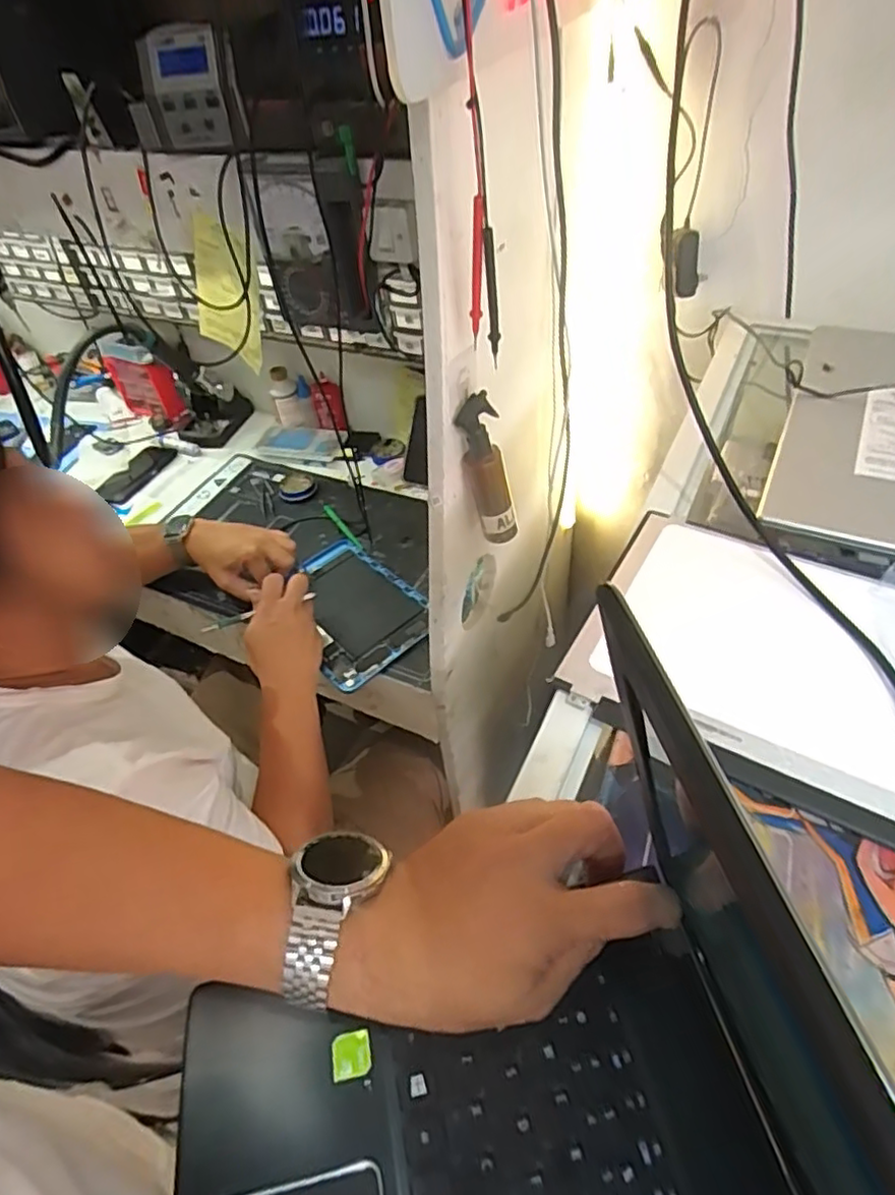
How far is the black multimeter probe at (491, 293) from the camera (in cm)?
53.7
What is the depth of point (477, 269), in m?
0.514
